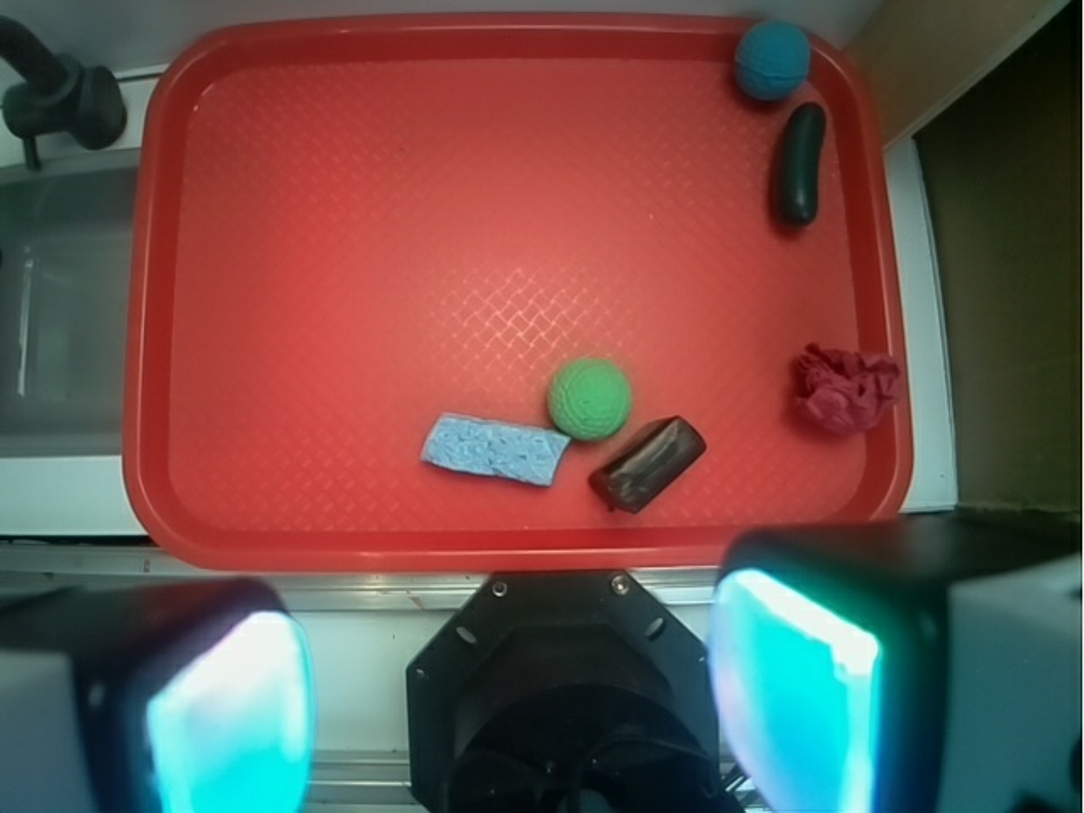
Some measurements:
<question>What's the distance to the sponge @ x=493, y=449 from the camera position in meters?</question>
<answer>0.275 metres</answer>
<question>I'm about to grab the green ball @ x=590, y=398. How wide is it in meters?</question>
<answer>0.041 metres</answer>
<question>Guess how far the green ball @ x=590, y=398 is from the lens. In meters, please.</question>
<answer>0.268 metres</answer>
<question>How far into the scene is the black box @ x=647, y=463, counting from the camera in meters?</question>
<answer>0.248 metres</answer>
